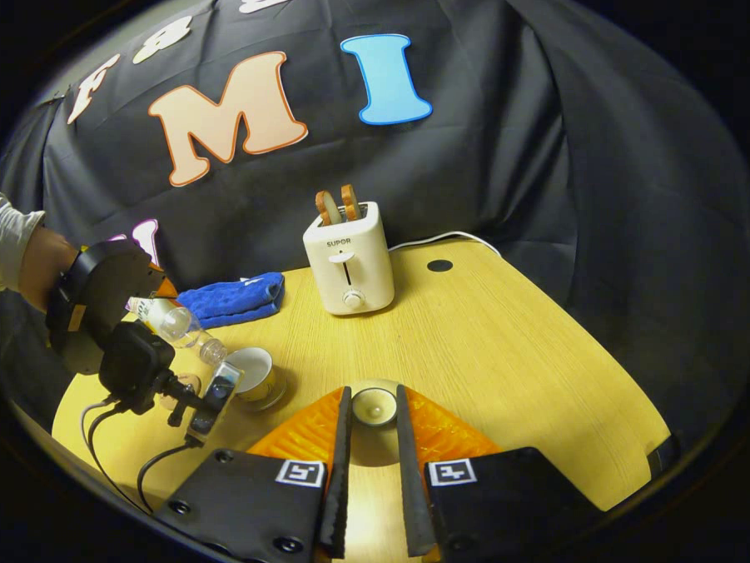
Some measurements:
left or right: which way does the blue cloth at [224, 304] go to reach the white toaster? Answer in JSON.
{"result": "right"}
Do you think the white toaster is too wide for the gripper fingers if they open to 300mm? Answer in JSON.
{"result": false}
